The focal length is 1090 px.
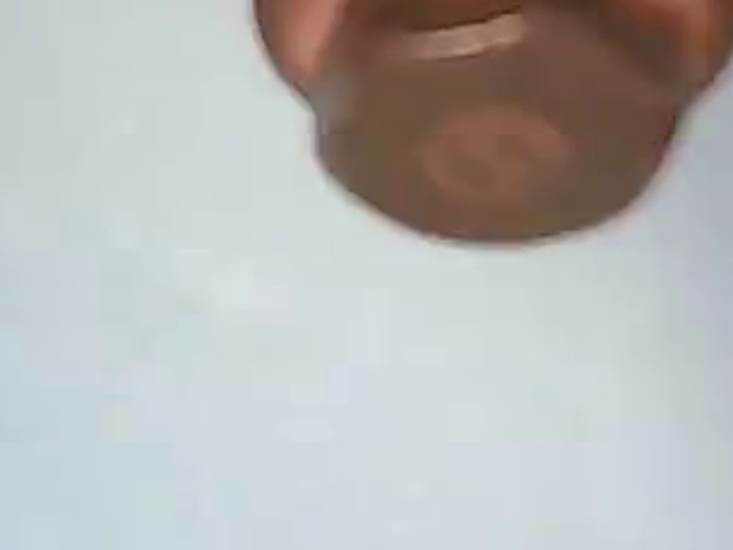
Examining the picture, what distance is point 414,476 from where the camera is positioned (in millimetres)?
231

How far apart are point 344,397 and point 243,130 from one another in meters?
0.059

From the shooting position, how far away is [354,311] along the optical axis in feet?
0.708

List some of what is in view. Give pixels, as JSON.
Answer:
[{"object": "copper bolt", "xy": [503, 32]}]

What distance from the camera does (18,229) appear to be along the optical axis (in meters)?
0.207

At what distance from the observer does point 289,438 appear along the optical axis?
228 mm

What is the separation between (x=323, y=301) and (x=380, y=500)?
0.047 m

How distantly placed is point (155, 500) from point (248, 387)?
3.5 centimetres

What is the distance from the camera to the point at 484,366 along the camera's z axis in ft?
0.725

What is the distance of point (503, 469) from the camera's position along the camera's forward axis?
23.0 cm

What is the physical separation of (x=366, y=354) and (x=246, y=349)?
0.024 meters

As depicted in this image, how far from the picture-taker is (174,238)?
0.208 meters

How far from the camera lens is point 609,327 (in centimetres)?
21.7

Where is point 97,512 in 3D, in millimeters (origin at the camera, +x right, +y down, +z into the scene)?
(-58, 52, 235)

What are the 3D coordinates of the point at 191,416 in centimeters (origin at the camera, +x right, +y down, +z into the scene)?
(-3.6, 2.9, 22.5)
